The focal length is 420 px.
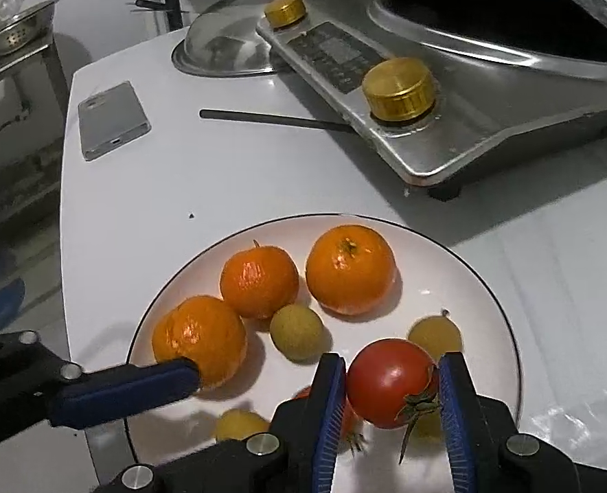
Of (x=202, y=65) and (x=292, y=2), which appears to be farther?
(x=202, y=65)

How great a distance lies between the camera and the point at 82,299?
259mm

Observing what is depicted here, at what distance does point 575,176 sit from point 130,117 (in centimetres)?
43.5

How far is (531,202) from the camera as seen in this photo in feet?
0.875

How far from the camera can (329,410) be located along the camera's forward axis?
0.307 feet

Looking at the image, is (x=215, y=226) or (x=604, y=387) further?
(x=215, y=226)

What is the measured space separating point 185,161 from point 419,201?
201 millimetres

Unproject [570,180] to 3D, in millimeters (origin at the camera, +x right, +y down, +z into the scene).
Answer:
(204, -53, 278)

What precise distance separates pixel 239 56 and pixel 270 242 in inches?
14.87

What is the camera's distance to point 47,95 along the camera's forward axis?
1.294m

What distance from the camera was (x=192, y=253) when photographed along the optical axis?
274mm

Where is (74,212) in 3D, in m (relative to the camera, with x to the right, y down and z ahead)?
(-0.202, -0.029, 0.329)

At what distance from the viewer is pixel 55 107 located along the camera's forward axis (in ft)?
4.406

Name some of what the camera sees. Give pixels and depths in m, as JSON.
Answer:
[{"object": "white plate", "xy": [486, 299], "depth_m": 0.182}, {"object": "induction cooker", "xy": [452, 114], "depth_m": 0.215}, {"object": "phone", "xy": [113, 119], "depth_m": 0.424}, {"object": "stemmed red tomato", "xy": [393, 382], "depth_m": 0.110}, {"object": "thin black rod", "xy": [273, 121], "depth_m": 0.375}]

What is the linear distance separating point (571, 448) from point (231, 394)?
0.523ft

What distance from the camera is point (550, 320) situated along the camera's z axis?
0.661ft

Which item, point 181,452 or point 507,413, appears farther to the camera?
point 181,452

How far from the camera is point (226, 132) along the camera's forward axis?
1.238 feet
